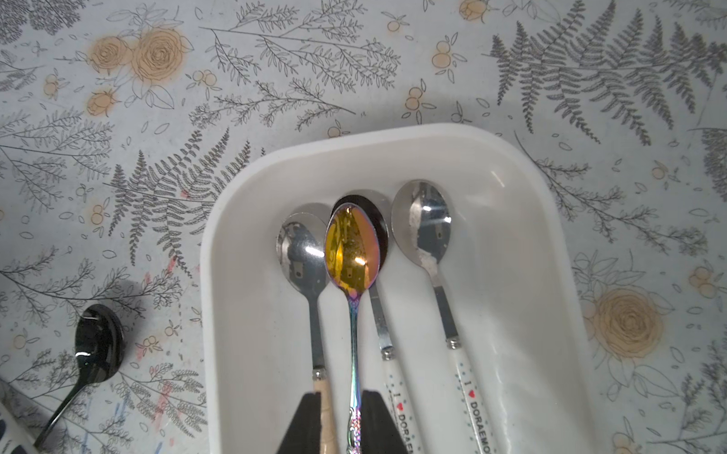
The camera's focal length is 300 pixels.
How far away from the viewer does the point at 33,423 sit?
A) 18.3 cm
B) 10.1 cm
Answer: A) 18.3 cm
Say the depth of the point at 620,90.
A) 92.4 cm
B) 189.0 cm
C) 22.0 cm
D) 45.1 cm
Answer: C) 22.0 cm
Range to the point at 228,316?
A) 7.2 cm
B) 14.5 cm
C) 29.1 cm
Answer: B) 14.5 cm
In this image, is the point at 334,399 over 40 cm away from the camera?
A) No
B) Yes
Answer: A) No
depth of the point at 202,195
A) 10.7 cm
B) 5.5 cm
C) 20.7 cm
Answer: C) 20.7 cm
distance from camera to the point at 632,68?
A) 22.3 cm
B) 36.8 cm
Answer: A) 22.3 cm
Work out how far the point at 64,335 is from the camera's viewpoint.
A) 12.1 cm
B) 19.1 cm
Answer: B) 19.1 cm
